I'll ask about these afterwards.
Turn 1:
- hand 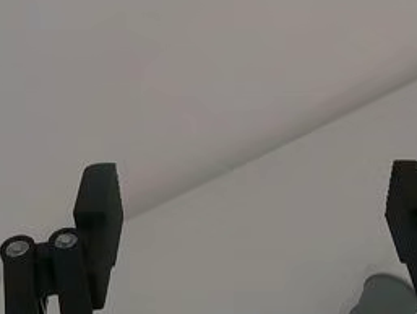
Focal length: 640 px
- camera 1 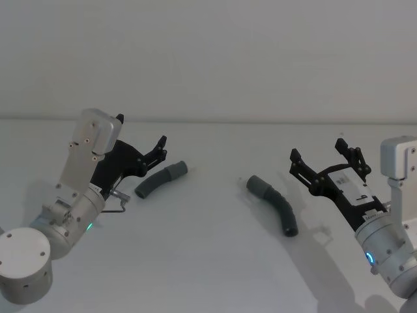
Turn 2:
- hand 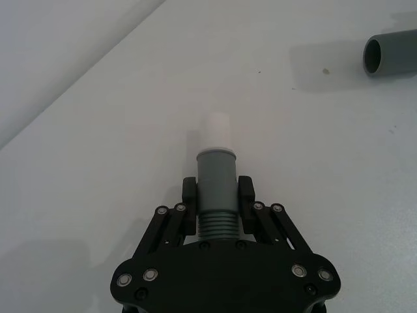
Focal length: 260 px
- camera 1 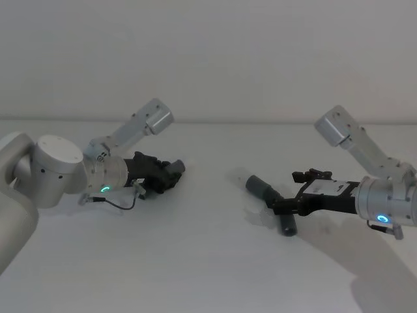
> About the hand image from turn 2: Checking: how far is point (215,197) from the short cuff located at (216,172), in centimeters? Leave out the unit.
1.7
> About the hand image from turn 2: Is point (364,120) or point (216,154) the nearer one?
point (216,154)
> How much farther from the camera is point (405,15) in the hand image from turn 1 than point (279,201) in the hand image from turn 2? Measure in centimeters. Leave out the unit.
24.6
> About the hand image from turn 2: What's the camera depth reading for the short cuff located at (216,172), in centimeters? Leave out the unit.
16.3
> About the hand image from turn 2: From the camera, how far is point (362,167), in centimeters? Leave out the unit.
17.7
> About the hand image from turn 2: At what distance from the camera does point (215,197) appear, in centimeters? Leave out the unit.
15.7
